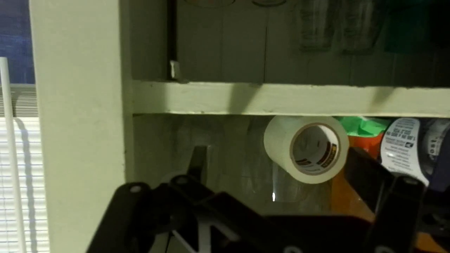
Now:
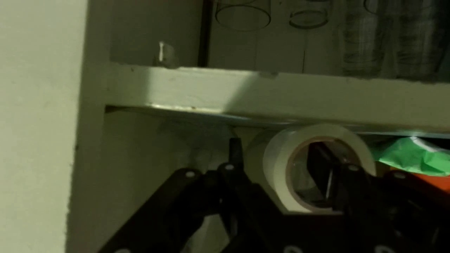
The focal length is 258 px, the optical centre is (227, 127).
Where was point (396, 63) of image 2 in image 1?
[343, 38]
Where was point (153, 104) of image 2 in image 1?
[171, 111]
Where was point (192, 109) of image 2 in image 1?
[202, 113]
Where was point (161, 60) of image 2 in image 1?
[173, 76]
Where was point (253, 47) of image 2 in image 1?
[219, 24]
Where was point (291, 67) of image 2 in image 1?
[255, 43]
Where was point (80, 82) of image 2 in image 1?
[122, 103]
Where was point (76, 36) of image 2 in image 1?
[114, 69]
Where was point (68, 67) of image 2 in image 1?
[111, 93]
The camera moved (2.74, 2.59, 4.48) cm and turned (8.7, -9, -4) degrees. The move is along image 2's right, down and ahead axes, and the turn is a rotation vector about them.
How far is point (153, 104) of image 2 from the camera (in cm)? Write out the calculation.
In image 1: (171, 111)
Lens distortion: small
With the camera's turn undone = (171, 111) rotated by (-8.7, 9, 4) degrees = (212, 148)
Shift in x = 212 − 153 = 59 px
Pixels from centre = 212 − 227 = -15 px
Depth = (focal length × move right − pixels from centre × move ahead) ÷ shift = (258 × 2.74 − (-15) × 4.48) ÷ 59 = (706.92 − (-67.2)) ÷ 59 = 774.12 ÷ 59 = 13.1 cm
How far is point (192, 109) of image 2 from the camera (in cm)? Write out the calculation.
In image 1: (202, 113)
Lens distortion: small
With the camera's turn undone = (202, 113) rotated by (-8.7, 9, 4) degrees = (242, 152)
Shift in x = 242 − 192 = 50 px
Pixels from centre = 242 − 227 = 15 px
Depth = (focal length × move right − pixels from centre × move ahead) ÷ shift = (258 × 2.74 − 15 × 4.48) ÷ 50 = (706.92 − 67.2) ÷ 50 = 639.72 ÷ 50 = 12.8 cm
